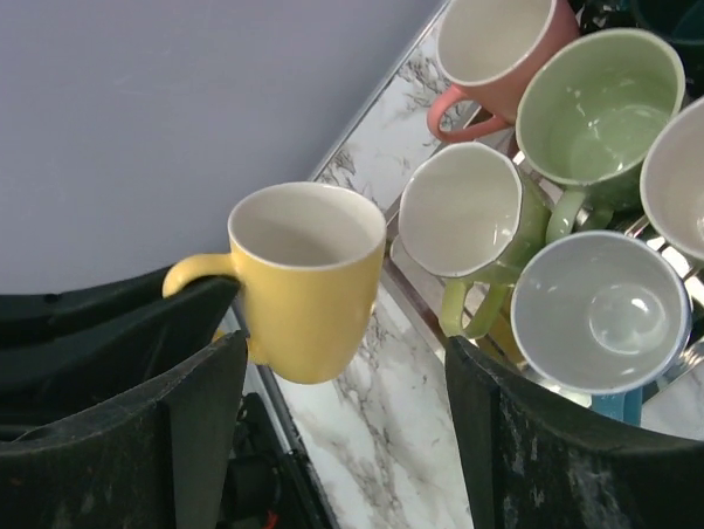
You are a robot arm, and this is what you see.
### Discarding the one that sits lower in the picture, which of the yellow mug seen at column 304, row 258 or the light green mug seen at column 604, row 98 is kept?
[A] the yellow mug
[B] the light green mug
B

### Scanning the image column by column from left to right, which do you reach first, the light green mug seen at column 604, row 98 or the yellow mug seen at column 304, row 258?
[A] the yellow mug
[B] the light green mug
A

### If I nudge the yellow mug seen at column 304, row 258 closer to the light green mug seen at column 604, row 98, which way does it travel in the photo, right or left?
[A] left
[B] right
B

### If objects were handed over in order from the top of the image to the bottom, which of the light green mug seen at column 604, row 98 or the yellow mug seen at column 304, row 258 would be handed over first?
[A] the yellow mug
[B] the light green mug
B

